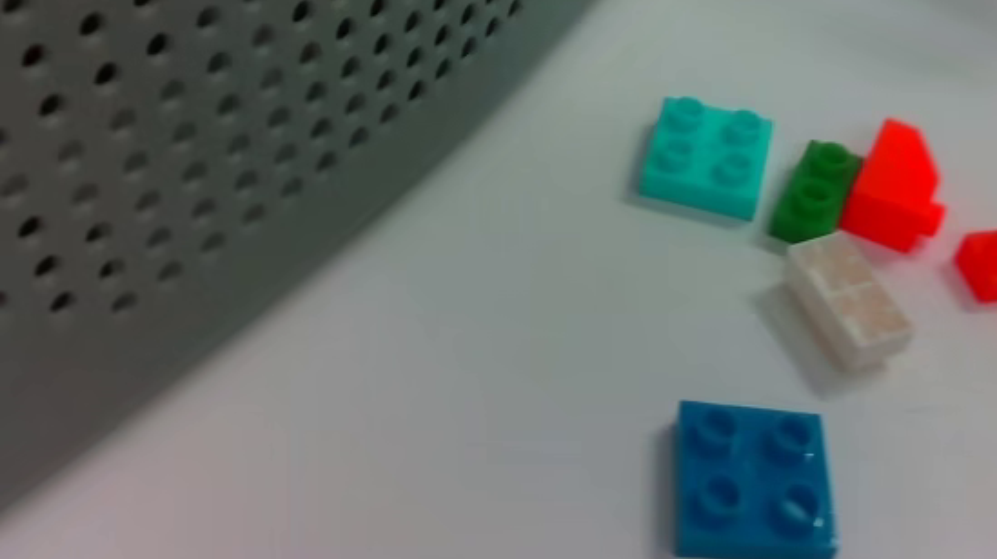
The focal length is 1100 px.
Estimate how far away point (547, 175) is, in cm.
30.1
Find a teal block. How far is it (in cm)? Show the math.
Position in the image: (709, 151)
Edge pixels: (651, 144), (763, 169)
Size in pixels = sqrt((763 - 651)**2 + (169 - 144)**2) = 115 px
True size ~ 3.1 cm
Depth = focal length * true size / size in pixels = 1100 * 3.1 / 115 = 29.7 cm
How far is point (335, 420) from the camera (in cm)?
24.5
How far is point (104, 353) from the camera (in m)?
0.212
